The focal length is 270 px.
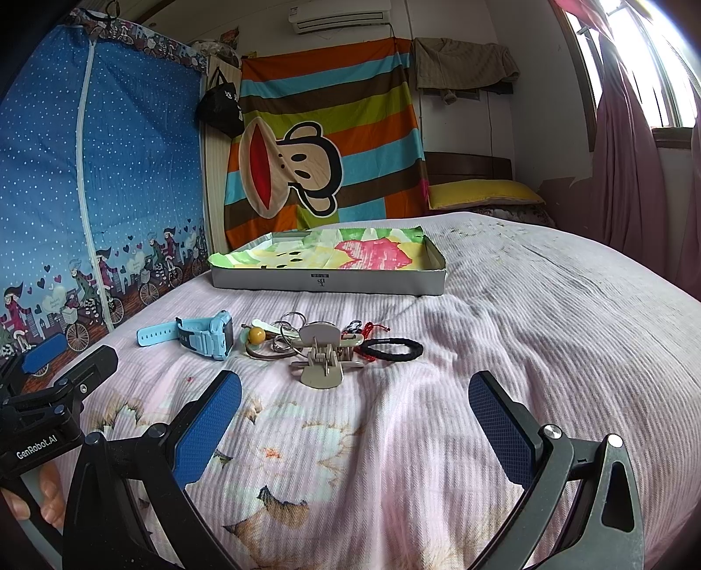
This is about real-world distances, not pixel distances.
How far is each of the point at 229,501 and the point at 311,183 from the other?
166.4 centimetres

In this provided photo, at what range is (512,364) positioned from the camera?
197 millimetres

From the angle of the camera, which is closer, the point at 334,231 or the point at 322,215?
the point at 334,231

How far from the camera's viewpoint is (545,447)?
55 mm

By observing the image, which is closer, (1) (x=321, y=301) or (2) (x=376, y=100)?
(1) (x=321, y=301)

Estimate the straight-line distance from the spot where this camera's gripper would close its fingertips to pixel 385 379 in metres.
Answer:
0.073

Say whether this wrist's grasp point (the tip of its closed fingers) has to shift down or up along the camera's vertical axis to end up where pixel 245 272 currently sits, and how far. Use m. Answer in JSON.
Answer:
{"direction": "up", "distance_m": 0.069}

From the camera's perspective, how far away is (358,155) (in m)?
1.577

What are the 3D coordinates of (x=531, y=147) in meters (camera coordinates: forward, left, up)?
(1.262, -1.166, 0.967)

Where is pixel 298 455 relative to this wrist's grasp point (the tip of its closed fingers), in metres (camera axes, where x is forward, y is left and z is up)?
(0.001, 0.031, -0.053)

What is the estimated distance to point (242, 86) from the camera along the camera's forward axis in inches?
52.31

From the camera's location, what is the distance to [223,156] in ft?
4.423

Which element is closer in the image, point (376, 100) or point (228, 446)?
point (228, 446)

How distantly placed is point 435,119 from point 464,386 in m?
1.945

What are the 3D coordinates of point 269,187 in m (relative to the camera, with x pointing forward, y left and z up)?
(1.445, 0.485, 0.635)

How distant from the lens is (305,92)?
4.783 ft

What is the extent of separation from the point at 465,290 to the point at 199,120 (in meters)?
1.523

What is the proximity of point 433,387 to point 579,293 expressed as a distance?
22.9cm

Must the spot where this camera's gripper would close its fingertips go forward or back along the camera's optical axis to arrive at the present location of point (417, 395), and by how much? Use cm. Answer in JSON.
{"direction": "forward", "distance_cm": 5.5}

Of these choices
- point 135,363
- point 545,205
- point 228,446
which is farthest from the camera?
point 545,205

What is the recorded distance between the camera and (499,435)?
0.075 m

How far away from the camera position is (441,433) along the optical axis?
149mm

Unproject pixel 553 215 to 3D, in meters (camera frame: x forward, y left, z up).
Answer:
(1.152, -1.131, 0.452)

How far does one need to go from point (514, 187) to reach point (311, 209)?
1.193 metres

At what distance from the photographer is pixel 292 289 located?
14.32 inches

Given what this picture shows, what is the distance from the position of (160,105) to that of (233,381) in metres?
1.339

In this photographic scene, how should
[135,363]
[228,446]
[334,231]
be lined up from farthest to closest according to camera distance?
[334,231] → [135,363] → [228,446]
